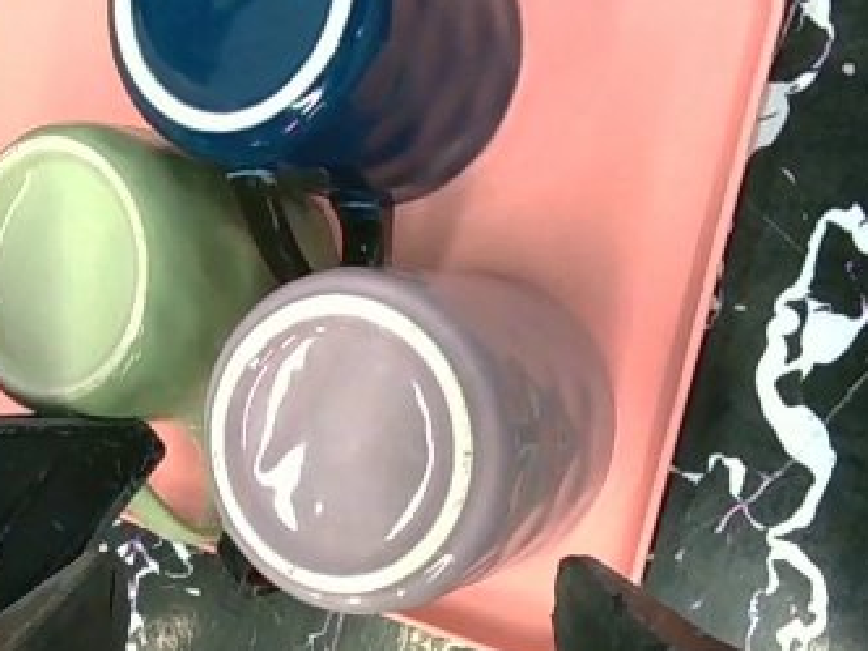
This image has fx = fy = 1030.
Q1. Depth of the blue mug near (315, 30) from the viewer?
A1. About 9.3 inches from the camera.

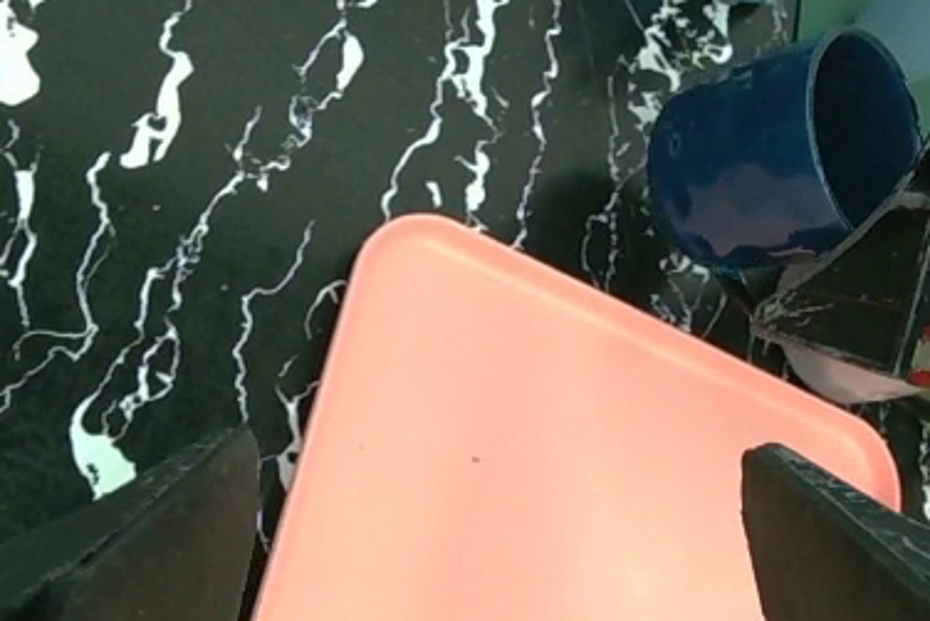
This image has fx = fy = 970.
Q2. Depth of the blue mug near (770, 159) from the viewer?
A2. About 14.1 inches from the camera.

